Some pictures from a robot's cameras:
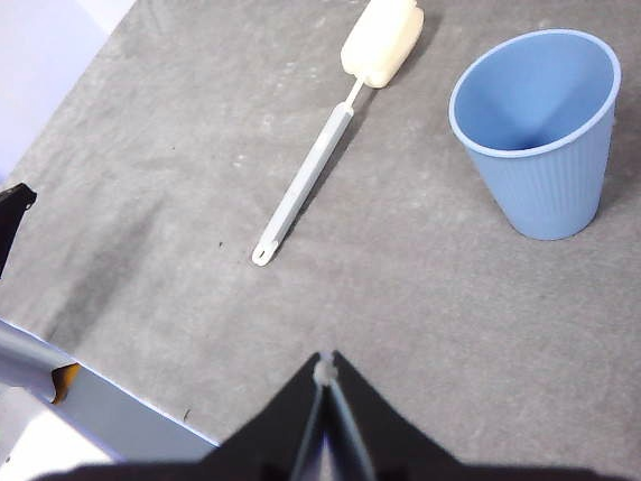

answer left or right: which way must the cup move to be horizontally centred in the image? left
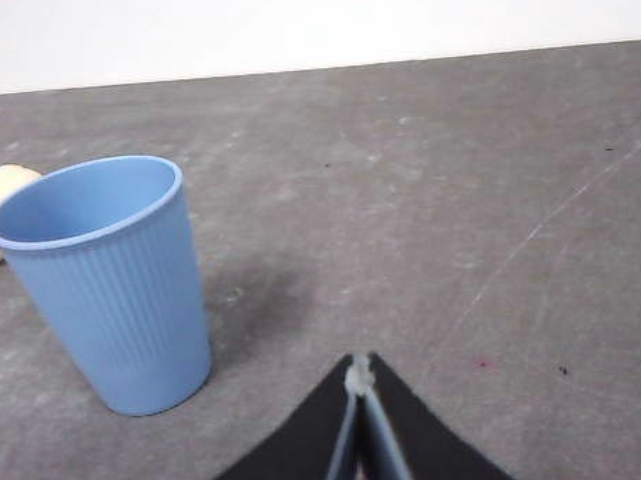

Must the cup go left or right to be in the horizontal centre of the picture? right
